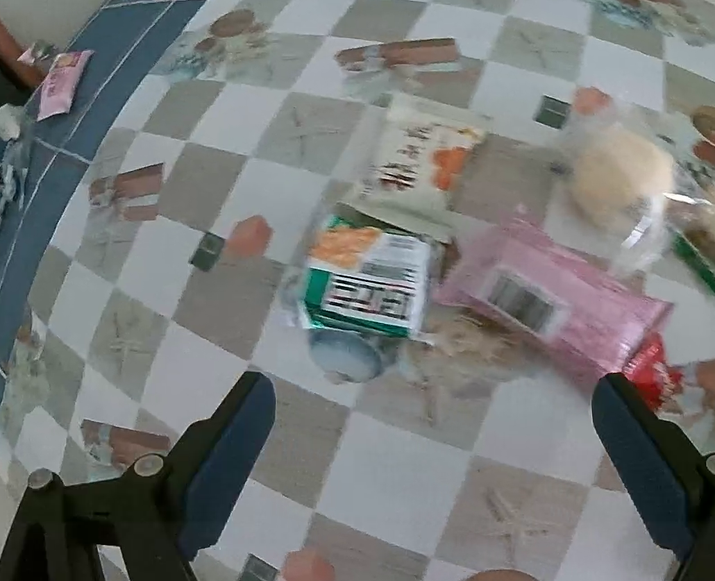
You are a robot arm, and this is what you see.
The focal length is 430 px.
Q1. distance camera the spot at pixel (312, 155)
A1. 27 cm.

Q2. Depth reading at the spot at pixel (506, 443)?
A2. 20 cm.

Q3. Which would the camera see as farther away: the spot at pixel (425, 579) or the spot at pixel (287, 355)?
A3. The spot at pixel (287, 355).

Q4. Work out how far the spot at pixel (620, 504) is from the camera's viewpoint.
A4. 17 cm.

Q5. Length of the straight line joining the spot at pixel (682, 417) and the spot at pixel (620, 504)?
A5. 6 cm.

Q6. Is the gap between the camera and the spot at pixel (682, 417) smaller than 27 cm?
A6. Yes.

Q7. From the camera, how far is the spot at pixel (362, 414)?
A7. 22 cm.

